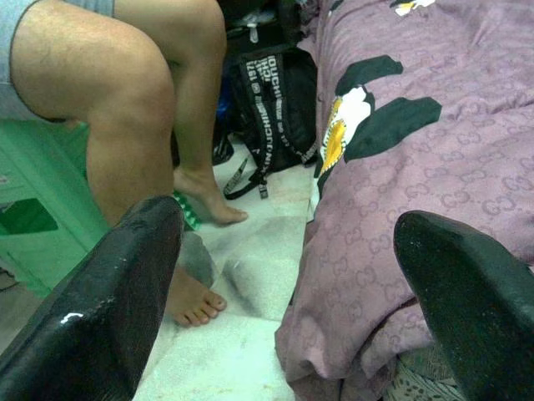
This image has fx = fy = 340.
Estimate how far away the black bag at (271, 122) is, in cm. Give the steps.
Actual size ≈ 36.8 cm
Opposite edges: (269, 172), (275, 47)
Apparent size = √((275 - 269)² + (172 - 47)²) = 125 px
Distance from the camera = focal length × actual size / apparent size = 340 × 36.8 / 125 = 100.1 cm
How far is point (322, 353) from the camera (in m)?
0.254
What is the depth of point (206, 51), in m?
0.656
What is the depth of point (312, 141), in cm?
103.6
